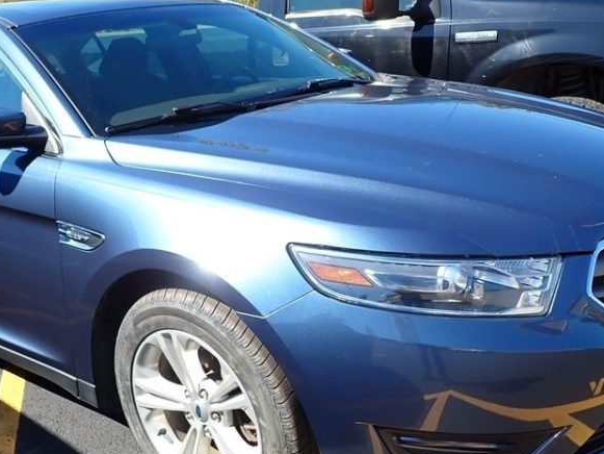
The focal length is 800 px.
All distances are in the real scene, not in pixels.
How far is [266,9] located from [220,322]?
4212 millimetres

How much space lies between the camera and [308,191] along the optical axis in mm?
2365

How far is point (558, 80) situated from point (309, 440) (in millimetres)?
3540

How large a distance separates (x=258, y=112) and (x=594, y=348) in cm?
153

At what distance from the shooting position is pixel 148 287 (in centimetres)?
262

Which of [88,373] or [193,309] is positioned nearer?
[193,309]

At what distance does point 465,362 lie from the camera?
2.09m

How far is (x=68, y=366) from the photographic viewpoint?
117 inches

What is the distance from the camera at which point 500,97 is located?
3369 millimetres

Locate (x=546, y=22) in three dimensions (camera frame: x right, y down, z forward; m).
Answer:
(1.43, -1.20, 4.88)

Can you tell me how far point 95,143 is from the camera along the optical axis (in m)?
2.82

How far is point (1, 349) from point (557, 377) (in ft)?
7.28

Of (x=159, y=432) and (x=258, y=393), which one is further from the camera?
(x=159, y=432)

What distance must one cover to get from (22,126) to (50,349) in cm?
85

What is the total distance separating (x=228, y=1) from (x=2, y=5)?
45.5 inches

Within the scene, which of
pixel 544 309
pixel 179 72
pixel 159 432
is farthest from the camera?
pixel 179 72

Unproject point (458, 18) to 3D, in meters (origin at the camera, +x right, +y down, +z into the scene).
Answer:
(0.99, -1.32, 5.23)

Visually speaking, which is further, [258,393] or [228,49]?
[228,49]

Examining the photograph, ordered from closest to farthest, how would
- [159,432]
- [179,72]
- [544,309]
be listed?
1. [544,309]
2. [159,432]
3. [179,72]

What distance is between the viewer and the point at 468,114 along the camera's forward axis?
3.03 m

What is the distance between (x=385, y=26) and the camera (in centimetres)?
553

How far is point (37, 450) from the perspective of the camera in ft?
10.6

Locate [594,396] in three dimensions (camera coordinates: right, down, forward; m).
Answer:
(0.78, 0.45, 2.19)
